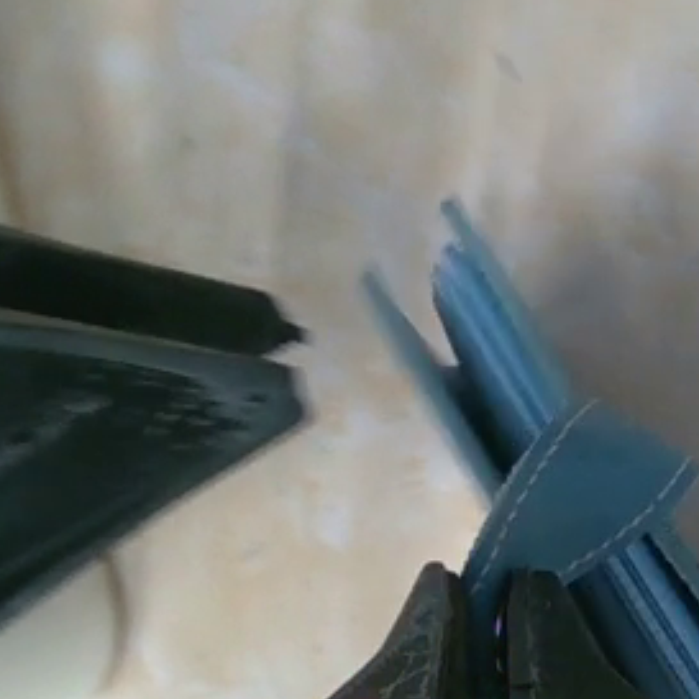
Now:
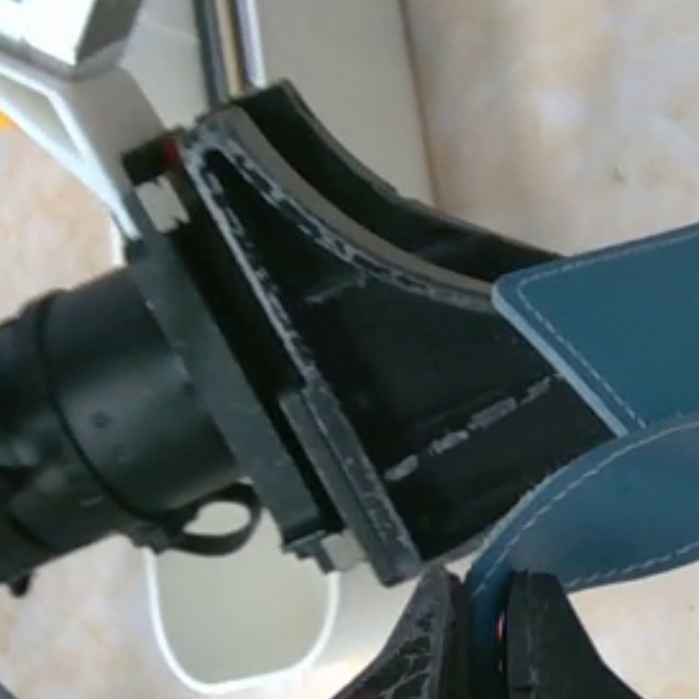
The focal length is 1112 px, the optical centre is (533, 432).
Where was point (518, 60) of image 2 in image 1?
[73, 10]
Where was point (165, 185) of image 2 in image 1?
moved
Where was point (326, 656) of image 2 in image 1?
out of view
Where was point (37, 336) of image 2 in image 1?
moved
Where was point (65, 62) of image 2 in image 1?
out of view
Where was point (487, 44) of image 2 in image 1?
out of view
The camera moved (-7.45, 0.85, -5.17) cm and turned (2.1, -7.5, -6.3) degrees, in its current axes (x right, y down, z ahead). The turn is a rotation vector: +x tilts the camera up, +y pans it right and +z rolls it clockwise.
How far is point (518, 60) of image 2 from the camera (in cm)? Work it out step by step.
Same point in image 1: (73, 10)
Lens distortion: small
With the camera's turn undone = (73, 10) rotated by (-2.1, 7.5, 6.3) degrees = (284, 35)
Shift in x = 284 - 518 = -234 px
Pixels from centre = 284 - 533 = -249 px
Depth = (focal length * move right - pixels from centre * move ahead) / shift = (1112 * (-7.45) - (-249) * (-5.17)) / (-234) = (-8284.4 - 1287.33) / (-234) = -9571.73 / (-234) = 40.9 cm
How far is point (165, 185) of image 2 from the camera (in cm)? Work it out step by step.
Same point in image 1: it moved, so can't triangulate
Estimated depth ≈ 21.4 cm
